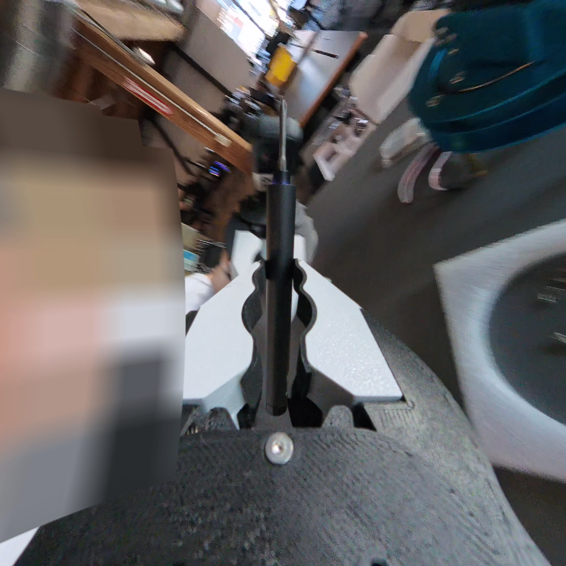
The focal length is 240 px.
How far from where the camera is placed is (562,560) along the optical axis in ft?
0.33

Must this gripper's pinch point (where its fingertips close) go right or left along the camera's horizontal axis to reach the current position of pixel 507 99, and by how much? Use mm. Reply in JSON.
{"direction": "right", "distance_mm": 108}

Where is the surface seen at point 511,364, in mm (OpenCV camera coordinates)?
(127, 45, 132)

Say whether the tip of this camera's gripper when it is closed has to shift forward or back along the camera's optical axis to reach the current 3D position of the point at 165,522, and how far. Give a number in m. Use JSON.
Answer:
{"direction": "back", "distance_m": 0.112}

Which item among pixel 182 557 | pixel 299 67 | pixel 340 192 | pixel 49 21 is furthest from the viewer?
pixel 299 67

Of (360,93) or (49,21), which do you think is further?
(49,21)

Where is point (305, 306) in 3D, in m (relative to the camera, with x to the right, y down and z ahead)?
(0.010, 0.010, 0.102)

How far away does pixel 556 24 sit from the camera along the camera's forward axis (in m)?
0.09

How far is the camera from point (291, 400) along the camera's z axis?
0.24 metres

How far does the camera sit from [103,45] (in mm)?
2297

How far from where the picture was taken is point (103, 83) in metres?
4.57

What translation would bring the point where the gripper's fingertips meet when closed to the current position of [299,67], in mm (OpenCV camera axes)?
(184, -2345, 2444)

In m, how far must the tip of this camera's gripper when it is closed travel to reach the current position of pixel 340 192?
0.22

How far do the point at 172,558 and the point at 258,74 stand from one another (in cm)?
578.1

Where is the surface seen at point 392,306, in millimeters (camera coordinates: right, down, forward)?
(93, 20, 202)

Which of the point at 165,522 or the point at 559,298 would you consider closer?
the point at 165,522

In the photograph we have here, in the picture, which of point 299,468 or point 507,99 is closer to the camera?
point 299,468

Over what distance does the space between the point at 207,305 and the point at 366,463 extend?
74 mm

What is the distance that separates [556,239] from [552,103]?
0.07 meters

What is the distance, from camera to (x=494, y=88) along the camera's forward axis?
0.12 metres

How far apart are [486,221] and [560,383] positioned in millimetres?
107

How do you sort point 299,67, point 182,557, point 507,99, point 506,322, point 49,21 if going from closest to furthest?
point 182,557 < point 507,99 < point 506,322 < point 49,21 < point 299,67

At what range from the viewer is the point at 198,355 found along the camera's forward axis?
76 millimetres

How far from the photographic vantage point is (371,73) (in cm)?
110.3

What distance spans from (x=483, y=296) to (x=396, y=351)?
0.11 meters

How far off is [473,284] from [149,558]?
0.604 feet

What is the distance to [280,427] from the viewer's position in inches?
9.89
